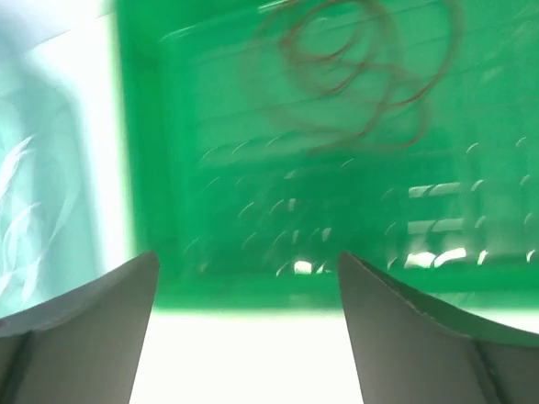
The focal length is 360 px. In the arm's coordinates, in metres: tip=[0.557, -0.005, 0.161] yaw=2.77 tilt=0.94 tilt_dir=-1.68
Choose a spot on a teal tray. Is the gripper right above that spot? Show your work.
Teal tray: pixel (8, 184)
Spot straight below the gripper: (307, 249)
Gap right in the image ≈ -0.328 m
Gap up in the image ≈ 0.066 m
Image right, in the arm's axes = (cos(yaw), sin(yaw)) = (cos(2.77), sin(2.77)) = (-0.932, 0.363)
Image up, in the arm's axes = (-sin(yaw), cos(yaw)) = (-0.363, -0.932)
Move = gap right * image right + gap up * image up = -0.328 * (-0.932, 0.363) + 0.066 * (-0.363, -0.932) = (0.282, -0.181) m
Goal = tip + move = (0.557, -0.005) + (0.282, -0.181) = (0.839, -0.186) m
Length of the move = sqrt(0.282^2 + (-0.181)^2) = 0.335 m
Lined up (within 0.02 m)? 0.335 >= 0.02, so no
